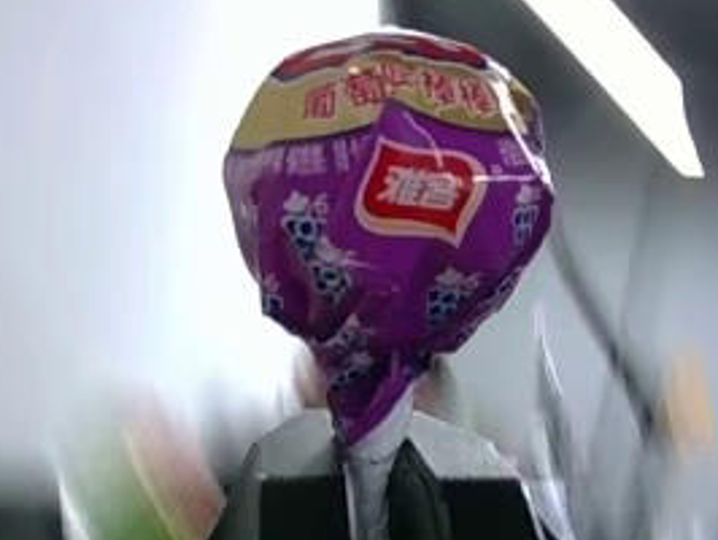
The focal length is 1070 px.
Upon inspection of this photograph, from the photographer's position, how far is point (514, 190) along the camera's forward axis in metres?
0.090

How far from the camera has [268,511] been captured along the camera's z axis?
7.9 centimetres

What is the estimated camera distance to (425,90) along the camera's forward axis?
0.298ft

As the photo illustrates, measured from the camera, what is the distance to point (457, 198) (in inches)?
3.33

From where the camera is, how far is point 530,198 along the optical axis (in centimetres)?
9.2

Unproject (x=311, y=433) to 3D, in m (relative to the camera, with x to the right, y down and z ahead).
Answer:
(-0.004, 0.014, 0.094)

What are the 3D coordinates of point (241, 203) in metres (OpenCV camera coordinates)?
(-0.011, -0.006, 0.098)

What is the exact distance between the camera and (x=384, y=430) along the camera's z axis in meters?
0.087

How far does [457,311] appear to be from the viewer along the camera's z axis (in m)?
0.090

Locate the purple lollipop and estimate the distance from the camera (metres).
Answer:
[390,203], 0.084 metres

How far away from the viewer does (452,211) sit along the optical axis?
0.084 meters
